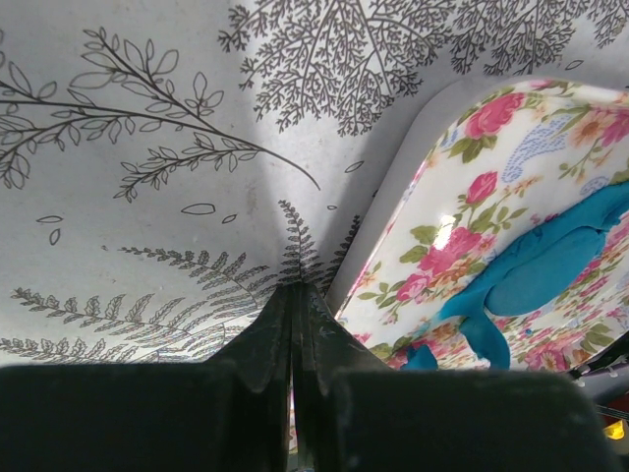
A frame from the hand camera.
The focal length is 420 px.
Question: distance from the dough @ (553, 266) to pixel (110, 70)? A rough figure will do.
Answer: 19 centimeters

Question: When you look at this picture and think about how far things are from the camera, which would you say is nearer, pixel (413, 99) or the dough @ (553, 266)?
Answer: Pixel (413, 99)

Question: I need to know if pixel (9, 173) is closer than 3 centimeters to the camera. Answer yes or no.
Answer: No

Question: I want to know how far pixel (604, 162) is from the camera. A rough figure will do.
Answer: 16 centimeters

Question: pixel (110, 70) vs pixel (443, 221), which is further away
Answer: Pixel (443, 221)

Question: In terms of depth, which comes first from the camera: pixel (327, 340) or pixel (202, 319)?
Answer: Pixel (327, 340)

